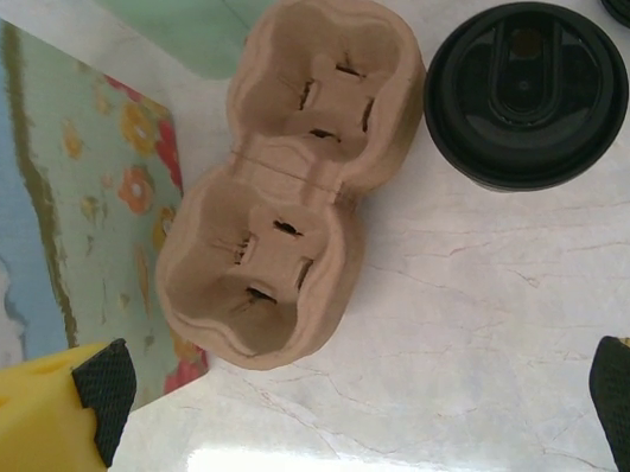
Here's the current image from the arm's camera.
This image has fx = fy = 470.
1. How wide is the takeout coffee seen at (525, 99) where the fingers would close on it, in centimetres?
About 8.7 cm.
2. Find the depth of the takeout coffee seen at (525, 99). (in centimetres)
About 20.3 cm.
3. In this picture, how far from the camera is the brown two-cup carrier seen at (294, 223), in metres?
About 0.277 m.
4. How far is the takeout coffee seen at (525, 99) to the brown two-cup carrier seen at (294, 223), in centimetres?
About 14.5 cm.
